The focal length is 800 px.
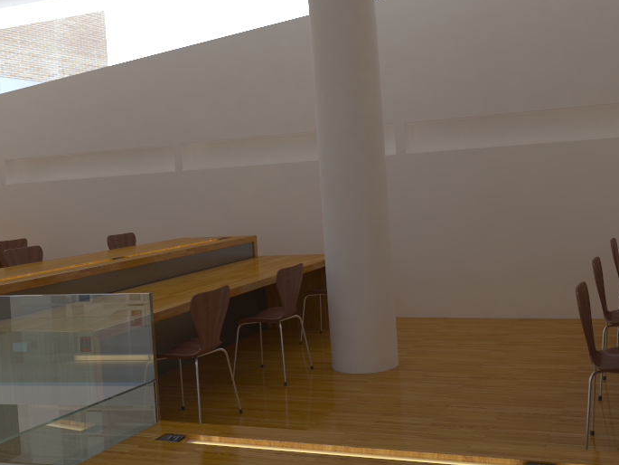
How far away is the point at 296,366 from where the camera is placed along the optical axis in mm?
5298

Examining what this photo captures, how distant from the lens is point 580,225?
6225mm

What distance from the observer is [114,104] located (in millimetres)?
7849

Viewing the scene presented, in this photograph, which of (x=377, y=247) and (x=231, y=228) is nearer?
(x=377, y=247)

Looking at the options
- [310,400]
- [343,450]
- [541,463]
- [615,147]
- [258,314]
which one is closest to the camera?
[541,463]

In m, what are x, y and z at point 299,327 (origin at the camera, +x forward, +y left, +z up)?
(6.67, 0.08, -0.79)

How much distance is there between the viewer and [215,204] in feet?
24.6

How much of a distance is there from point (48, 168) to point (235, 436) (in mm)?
6066

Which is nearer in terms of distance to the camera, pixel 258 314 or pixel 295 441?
pixel 295 441

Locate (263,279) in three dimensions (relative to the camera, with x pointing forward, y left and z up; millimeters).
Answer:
(5139, 295, -301)

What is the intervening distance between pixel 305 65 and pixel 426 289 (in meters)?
2.21

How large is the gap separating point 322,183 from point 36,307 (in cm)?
205

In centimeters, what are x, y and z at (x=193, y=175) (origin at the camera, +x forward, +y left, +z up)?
(755, 109, 54)

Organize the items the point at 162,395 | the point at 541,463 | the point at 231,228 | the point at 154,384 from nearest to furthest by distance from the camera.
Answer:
1. the point at 541,463
2. the point at 154,384
3. the point at 162,395
4. the point at 231,228

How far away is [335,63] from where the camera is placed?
489 centimetres

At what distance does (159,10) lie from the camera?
25.2 feet

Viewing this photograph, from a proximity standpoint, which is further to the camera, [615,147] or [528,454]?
[615,147]

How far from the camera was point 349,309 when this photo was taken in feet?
16.4

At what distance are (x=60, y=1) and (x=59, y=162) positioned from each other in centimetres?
167

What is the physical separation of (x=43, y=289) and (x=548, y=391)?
279 cm

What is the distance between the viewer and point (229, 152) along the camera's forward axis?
25.0ft

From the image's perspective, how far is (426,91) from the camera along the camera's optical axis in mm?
6608

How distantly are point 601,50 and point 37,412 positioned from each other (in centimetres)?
474
